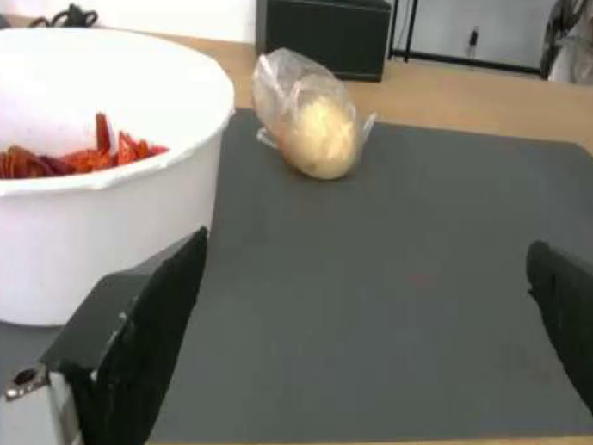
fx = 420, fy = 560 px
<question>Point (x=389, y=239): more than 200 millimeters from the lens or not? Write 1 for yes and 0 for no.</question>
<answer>1</answer>
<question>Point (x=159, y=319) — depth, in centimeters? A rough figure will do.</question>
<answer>Estimated at 10 centimeters.</answer>
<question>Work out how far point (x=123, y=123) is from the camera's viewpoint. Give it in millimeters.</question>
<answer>Looks like 416 millimeters.</answer>
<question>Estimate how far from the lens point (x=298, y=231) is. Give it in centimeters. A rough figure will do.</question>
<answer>I'd say 38 centimeters.</answer>
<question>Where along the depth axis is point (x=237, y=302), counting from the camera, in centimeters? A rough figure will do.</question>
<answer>It's roughly 31 centimeters from the lens.</answer>
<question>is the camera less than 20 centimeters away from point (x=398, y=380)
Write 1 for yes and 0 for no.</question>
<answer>0</answer>
